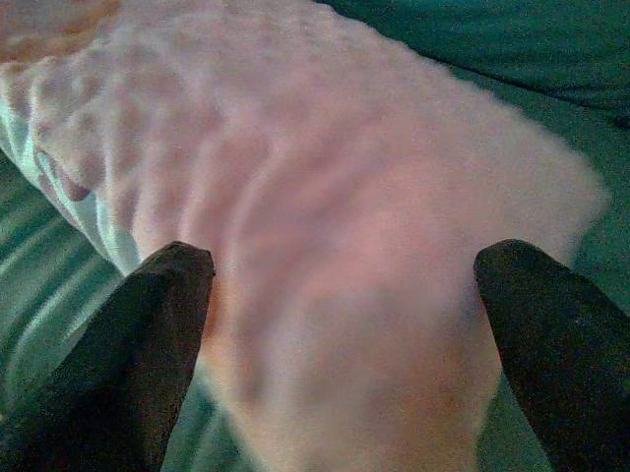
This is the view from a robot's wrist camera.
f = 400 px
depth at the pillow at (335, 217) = 12.5 centimetres.
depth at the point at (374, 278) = 11.5 centimetres.
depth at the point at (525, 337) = 7.8 centimetres.
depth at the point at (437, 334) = 9.8 centimetres.
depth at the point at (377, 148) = 14.3 centimetres.
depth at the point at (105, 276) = 15.7 centimetres.
